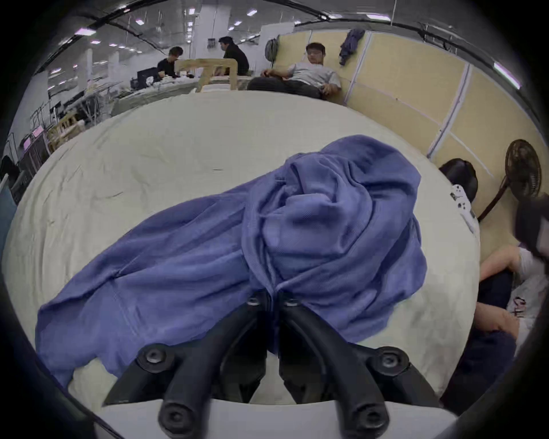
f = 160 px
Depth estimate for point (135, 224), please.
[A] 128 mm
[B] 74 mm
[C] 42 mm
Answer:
[A]
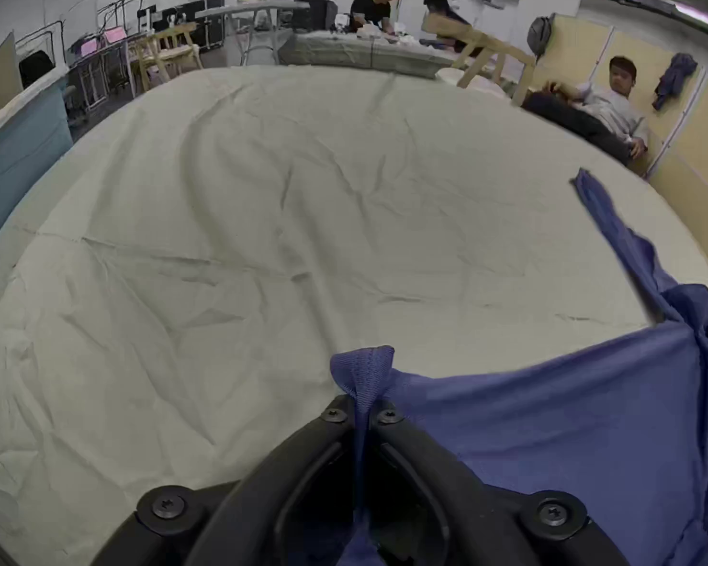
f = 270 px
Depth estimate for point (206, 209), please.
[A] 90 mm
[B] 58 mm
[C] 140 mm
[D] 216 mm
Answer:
[D]
